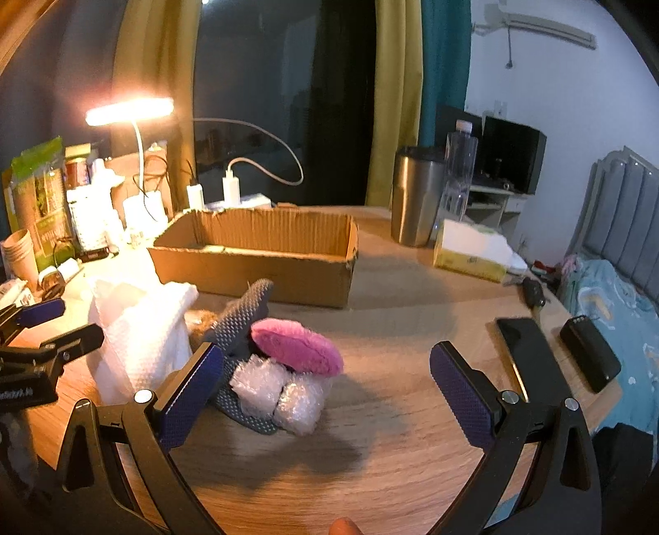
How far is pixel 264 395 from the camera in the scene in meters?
0.156

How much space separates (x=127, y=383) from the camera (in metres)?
0.129

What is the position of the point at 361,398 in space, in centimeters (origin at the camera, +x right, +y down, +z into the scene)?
(3.0, 10.9, 19.3)

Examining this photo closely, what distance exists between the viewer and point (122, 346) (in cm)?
14.6

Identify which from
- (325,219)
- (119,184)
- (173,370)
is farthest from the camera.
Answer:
(119,184)

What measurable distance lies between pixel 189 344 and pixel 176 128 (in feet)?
1.847

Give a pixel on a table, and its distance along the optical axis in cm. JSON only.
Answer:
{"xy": [412, 329], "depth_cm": 26.1}

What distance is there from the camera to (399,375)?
0.212 m

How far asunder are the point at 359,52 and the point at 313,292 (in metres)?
1.080

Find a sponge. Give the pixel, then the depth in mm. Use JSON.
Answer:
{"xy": [296, 346], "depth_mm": 179}

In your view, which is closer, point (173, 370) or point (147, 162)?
point (173, 370)

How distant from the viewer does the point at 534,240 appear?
4.721ft

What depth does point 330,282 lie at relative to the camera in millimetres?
262

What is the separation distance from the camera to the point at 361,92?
0.869 meters

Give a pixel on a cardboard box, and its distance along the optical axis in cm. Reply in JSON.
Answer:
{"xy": [255, 263], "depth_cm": 25.4}

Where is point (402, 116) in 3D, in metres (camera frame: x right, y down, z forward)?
(0.299, -0.593, 0.823)

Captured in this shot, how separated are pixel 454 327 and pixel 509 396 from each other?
8.68 inches

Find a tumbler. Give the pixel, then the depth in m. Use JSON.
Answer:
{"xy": [416, 198], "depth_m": 0.371}

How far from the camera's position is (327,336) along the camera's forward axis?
0.253 m

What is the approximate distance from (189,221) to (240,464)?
1.142 feet

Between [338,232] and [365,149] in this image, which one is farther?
[365,149]
